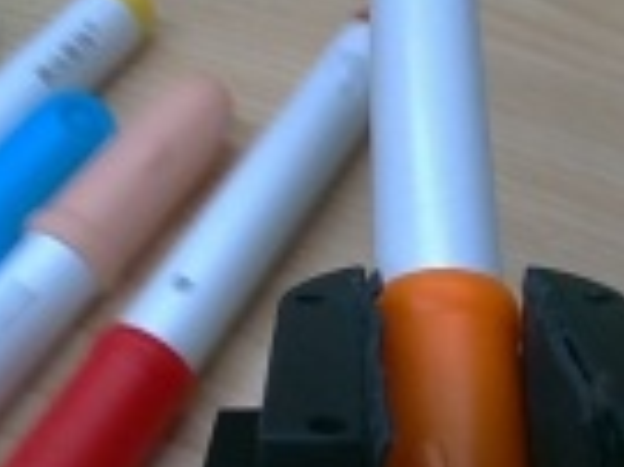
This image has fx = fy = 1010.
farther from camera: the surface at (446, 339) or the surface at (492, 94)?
surface at (492, 94)
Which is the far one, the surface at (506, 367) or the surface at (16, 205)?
surface at (16, 205)
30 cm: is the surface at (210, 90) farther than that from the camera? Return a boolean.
False
